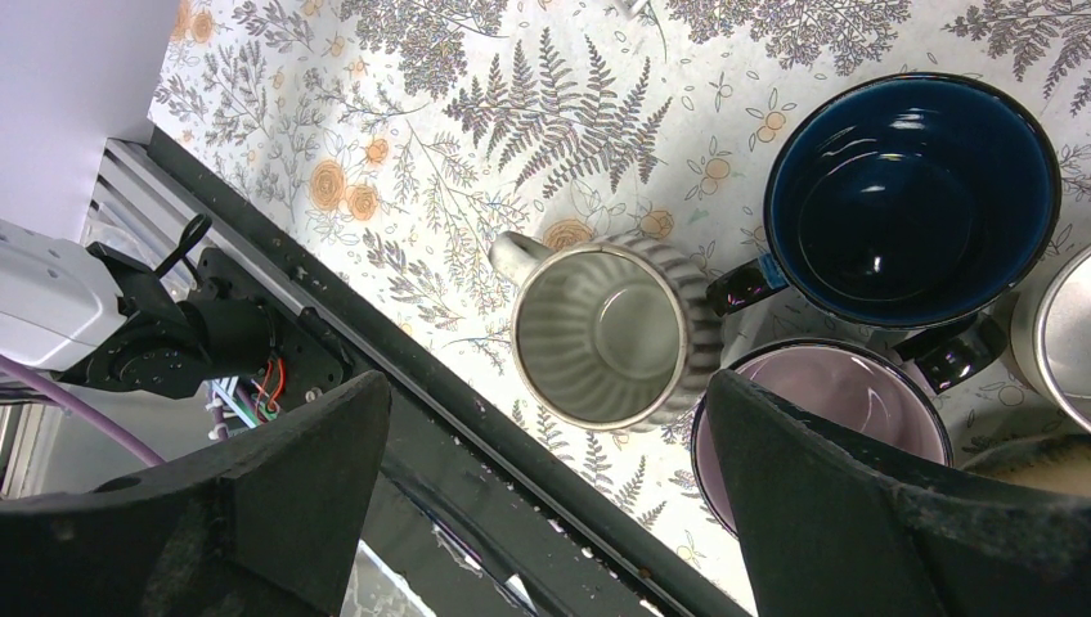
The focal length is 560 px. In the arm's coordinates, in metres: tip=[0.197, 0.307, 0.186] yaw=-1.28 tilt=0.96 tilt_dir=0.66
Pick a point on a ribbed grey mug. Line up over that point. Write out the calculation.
Ribbed grey mug: pixel (615, 321)
Going straight down, the gripper lands at: (699, 344)
Offset right in the image ~ -0.048 m
Offset up in the image ~ 0.012 m
Image right, in the arm's axes = (cos(yaw), sin(yaw)) = (cos(-1.28), sin(-1.28)) = (0.287, -0.958)
Image up, in the arm's axes = (-sin(yaw), cos(yaw)) = (0.958, 0.287)
Move = offset right * image right + offset up * image up = -0.048 * (0.287, -0.958) + 0.012 * (0.958, 0.287) = (-0.002, 0.049) m
Target = tip + move = (0.197, 0.307) + (-0.002, 0.049) = (0.195, 0.356) m
Length of the move = sqrt((-0.002)**2 + 0.049**2) = 0.049 m
Already lined up (within 0.02 m)? 0.049 >= 0.02, so no
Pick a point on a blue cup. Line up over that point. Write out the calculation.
Blue cup: pixel (915, 185)
Going straight down, the gripper lands at: (699, 344)
Offset right in the image ~ 0.101 m
Offset up in the image ~ 0.076 m
Image right, in the arm's axes = (cos(yaw), sin(yaw)) = (cos(-1.28), sin(-1.28)) = (0.287, -0.958)
Image up, in the arm's axes = (-sin(yaw), cos(yaw)) = (0.958, 0.287)
Move = offset right * image right + offset up * image up = 0.101 * (0.287, -0.958) + 0.076 * (0.958, 0.287) = (0.102, -0.075) m
Target = tip + move = (0.197, 0.307) + (0.102, -0.075) = (0.299, 0.232) m
Length of the move = sqrt(0.102**2 + (-0.075)**2) = 0.127 m
Already lined up (within 0.02 m)? 0.127 >= 0.02, so no
